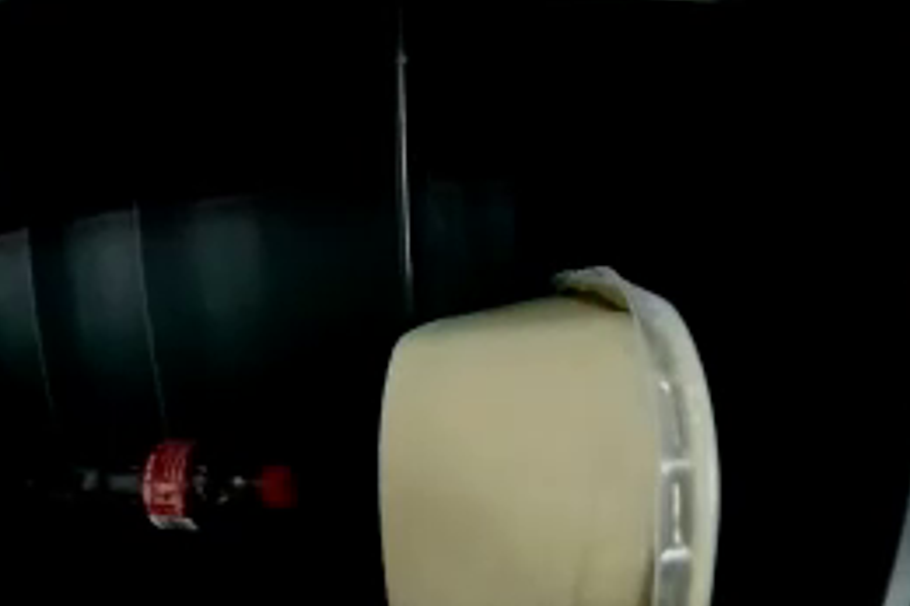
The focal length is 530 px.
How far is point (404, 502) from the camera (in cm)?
7.9
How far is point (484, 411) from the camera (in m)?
0.080
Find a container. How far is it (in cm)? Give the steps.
Location: (526, 551)
Edge pixels: (383, 553), (715, 553)
Size in the image = 715 - 383 = 332 px
Real size ≈ 5.1 cm
Depth = focal length · real size / size in the image = 530 · 5.1 / 332 = 8.1 cm
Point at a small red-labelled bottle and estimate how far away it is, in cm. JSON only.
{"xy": [183, 488], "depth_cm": 29.1}
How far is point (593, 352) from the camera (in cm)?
8.2
